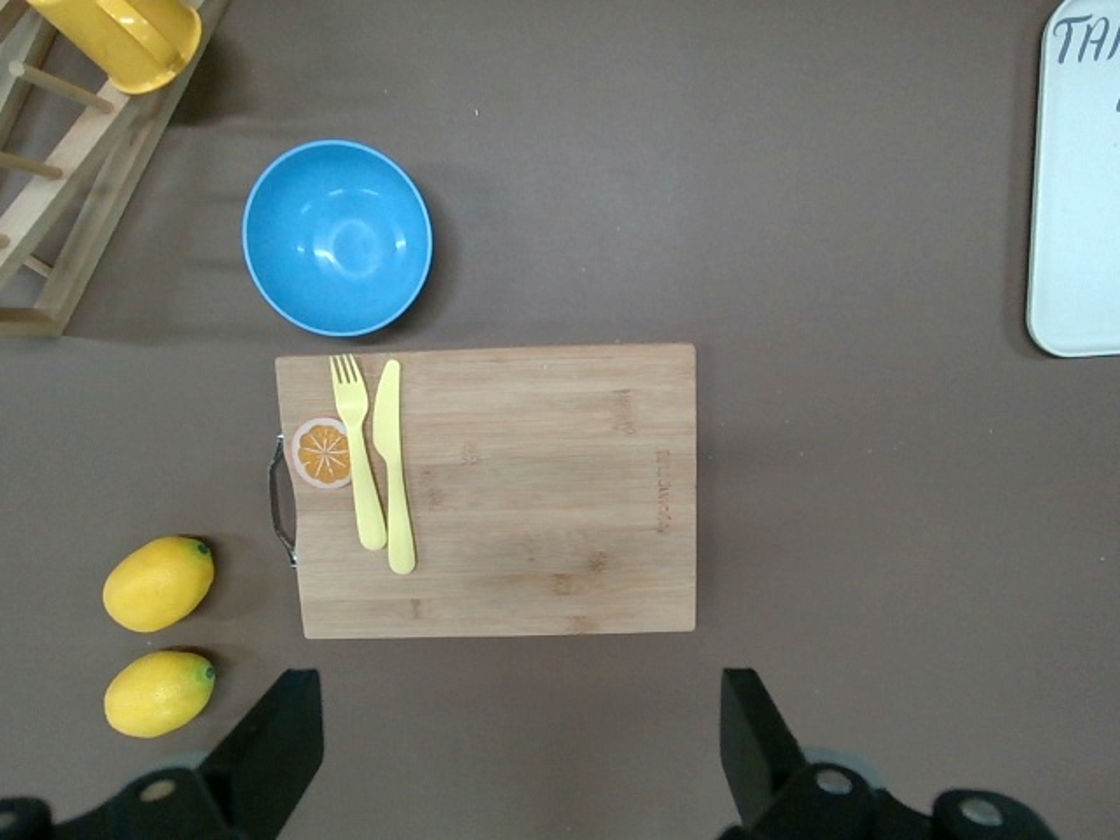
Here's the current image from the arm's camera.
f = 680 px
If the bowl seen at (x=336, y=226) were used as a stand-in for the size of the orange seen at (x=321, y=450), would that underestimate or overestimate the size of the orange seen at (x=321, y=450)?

overestimate

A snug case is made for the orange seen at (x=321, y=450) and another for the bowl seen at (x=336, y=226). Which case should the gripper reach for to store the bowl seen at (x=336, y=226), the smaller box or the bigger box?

the bigger box

